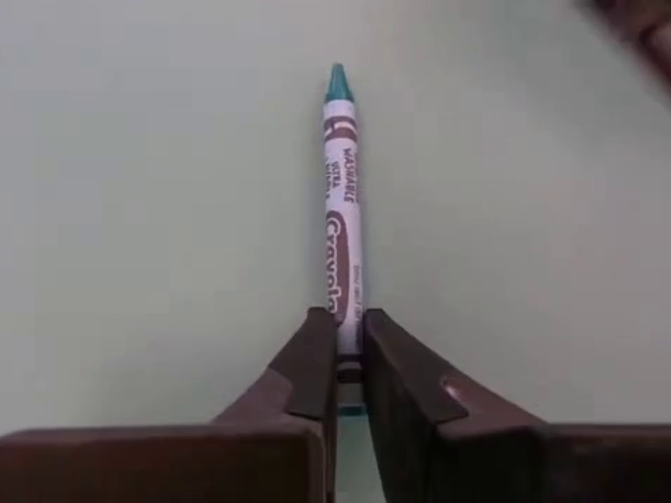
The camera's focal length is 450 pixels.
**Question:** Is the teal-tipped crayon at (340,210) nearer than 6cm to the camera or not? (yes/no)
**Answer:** No.

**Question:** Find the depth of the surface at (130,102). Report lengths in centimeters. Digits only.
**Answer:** 12.9

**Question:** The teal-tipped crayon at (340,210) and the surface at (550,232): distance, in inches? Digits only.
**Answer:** 2.3

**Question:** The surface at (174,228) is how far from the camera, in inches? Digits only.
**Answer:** 4.8

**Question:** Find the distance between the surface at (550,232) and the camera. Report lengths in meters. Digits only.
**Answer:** 0.125

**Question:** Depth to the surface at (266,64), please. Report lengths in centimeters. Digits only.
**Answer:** 13.3

